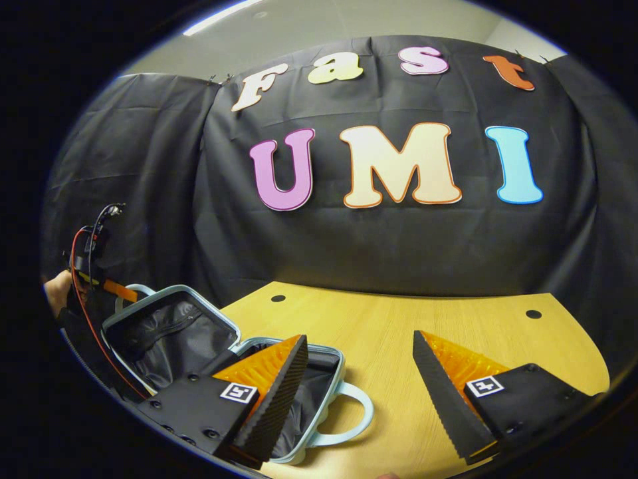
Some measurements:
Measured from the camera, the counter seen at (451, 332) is three hundred ninety-nine millimetres away.
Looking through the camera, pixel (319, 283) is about seven hundred seventy-three millimetres away.
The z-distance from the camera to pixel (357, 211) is six hundred fifty-eight millimetres.
